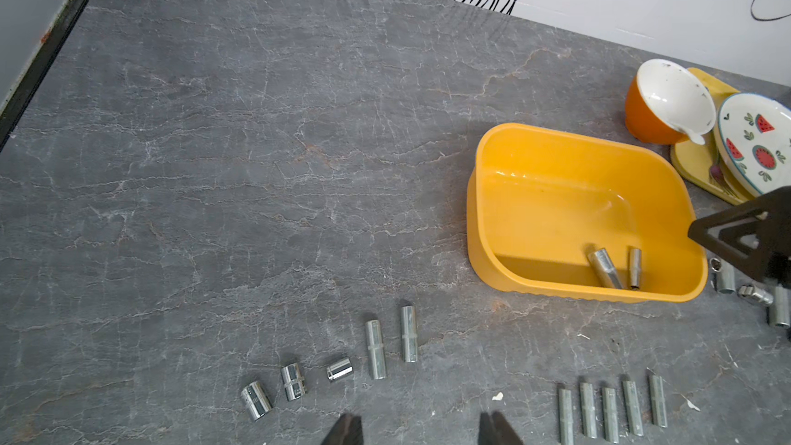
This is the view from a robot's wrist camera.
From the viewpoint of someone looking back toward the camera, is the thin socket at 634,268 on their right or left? left
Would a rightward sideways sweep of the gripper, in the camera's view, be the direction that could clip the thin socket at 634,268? yes
